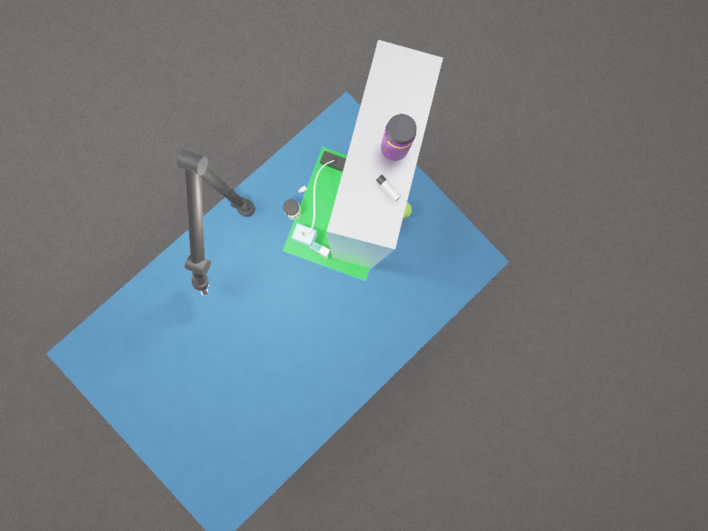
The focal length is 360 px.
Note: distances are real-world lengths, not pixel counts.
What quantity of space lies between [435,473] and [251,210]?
2022mm

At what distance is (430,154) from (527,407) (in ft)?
5.987

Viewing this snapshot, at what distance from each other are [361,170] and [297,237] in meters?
0.601

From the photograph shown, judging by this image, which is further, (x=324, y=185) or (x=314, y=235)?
(x=324, y=185)

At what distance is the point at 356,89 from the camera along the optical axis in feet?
8.284

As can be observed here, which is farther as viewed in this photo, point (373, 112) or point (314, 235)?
point (314, 235)

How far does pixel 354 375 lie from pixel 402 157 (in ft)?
3.096

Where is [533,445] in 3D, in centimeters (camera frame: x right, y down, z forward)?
(118.4, 118.2, 238.3)

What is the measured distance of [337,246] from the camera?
1.110 m

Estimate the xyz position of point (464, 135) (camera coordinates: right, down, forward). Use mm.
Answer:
(772, -902, 2530)

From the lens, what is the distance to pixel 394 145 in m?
0.804

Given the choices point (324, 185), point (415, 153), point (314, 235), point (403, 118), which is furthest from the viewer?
point (324, 185)

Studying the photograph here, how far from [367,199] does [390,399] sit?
1.821 meters

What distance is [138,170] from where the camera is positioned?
2420 mm

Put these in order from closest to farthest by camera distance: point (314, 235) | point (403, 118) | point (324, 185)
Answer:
point (403, 118) → point (314, 235) → point (324, 185)

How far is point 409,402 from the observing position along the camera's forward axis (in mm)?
2372

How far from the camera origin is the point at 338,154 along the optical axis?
5.106 ft

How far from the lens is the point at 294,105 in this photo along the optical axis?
2.498m

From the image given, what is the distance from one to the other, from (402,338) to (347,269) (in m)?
0.365

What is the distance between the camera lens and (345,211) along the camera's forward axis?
879mm

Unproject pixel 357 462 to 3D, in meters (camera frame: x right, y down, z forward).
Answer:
(0.023, 1.263, 2.330)

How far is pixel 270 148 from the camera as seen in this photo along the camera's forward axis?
2.468 meters
